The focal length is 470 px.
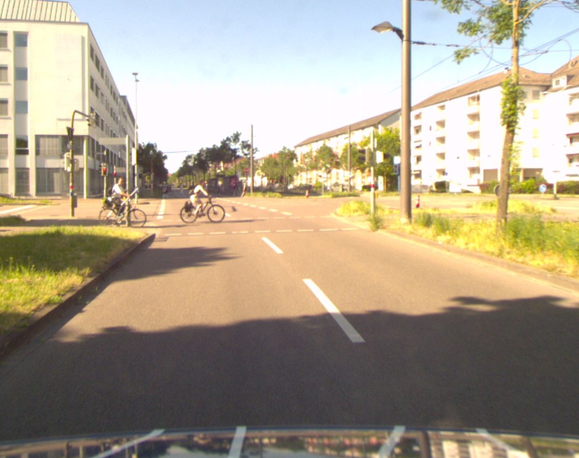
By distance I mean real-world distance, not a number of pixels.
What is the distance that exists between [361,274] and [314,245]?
13.0 feet

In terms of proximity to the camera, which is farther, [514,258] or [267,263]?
[267,263]

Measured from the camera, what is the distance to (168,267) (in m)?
9.49

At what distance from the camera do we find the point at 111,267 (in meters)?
8.67

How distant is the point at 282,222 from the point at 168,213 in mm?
9020

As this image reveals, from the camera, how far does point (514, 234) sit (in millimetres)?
8852

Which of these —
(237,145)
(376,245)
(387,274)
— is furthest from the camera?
(237,145)

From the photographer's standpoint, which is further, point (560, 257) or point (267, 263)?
point (267, 263)

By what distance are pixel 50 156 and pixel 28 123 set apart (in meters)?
4.11

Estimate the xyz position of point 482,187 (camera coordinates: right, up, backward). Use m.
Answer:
(25.40, 5.86, -66.01)

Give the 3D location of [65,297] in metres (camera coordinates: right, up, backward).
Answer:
(-3.09, -0.93, -6.17)

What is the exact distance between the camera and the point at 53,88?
46.0 meters

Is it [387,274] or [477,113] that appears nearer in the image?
[387,274]

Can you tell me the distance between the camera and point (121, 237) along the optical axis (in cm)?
1257

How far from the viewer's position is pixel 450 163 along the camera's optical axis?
3056 inches

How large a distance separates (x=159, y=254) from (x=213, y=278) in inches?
127

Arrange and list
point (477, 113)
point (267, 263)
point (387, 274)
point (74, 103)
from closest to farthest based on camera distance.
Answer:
point (387, 274)
point (267, 263)
point (74, 103)
point (477, 113)

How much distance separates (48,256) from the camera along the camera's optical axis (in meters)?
8.77

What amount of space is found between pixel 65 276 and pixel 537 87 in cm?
7321

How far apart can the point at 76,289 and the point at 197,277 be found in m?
2.32

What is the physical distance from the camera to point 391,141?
7098 centimetres

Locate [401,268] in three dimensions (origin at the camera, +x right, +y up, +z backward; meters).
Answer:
(2.01, -0.72, -9.11)

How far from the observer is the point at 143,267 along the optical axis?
9.56 m
